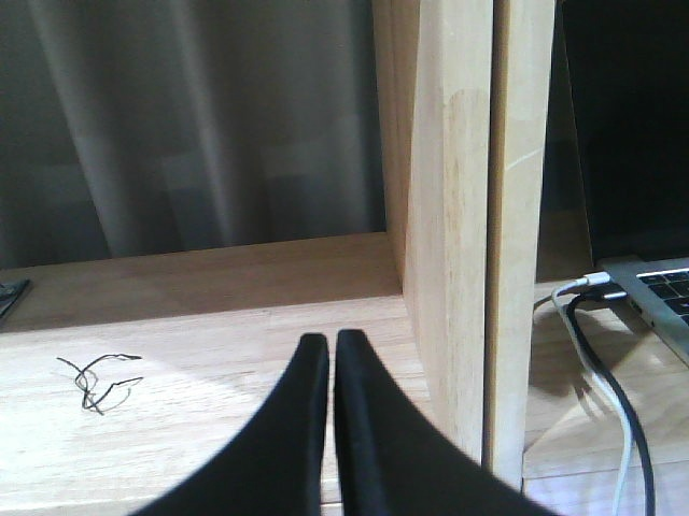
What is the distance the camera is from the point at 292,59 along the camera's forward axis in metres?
0.572

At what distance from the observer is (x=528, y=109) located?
21.3 cm

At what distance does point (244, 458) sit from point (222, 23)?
0.548m

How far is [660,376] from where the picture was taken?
0.341 m

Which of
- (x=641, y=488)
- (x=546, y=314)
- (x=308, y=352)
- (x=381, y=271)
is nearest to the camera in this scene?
(x=308, y=352)

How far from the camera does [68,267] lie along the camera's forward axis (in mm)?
572

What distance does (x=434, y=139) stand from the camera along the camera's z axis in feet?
0.774

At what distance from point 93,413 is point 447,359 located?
23.8 cm

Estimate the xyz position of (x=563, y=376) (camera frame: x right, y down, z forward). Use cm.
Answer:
(15.0, 9.2, 34.9)

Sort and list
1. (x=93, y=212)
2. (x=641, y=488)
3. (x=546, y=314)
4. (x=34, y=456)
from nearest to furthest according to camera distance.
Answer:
1. (x=641, y=488)
2. (x=34, y=456)
3. (x=546, y=314)
4. (x=93, y=212)

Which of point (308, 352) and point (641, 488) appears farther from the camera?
point (641, 488)

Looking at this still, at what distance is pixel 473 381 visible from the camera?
0.262 metres

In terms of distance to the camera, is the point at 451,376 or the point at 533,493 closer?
the point at 451,376

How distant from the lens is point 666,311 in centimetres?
37.6

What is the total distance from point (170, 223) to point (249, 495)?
0.603 metres

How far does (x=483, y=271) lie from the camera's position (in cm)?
23.7

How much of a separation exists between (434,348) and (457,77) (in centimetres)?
15.4

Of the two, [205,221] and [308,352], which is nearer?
[308,352]

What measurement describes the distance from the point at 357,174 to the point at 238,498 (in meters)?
0.576

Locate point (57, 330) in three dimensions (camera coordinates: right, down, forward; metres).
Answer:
(-0.231, 0.080, 0.452)

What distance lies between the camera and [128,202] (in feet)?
2.051

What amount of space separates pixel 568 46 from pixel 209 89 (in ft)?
1.160

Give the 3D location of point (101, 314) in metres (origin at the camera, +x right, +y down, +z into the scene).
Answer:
(-0.201, 0.069, 0.469)
